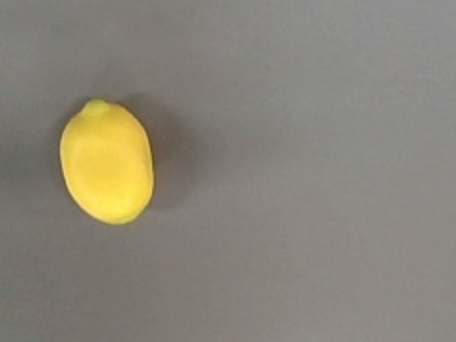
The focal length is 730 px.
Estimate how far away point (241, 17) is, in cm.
51.6
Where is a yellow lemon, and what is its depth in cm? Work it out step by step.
Pixel: (104, 139)
Edge pixels: (106, 102), (106, 222)
Span in the image = 222 - 102 = 120 px
Real span ≈ 8.2 cm
Distance from the camera = focal length · real span / span in the image = 730 · 8.2 / 120 = 49.9 cm
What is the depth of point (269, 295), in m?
0.58
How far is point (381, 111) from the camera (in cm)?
53.9
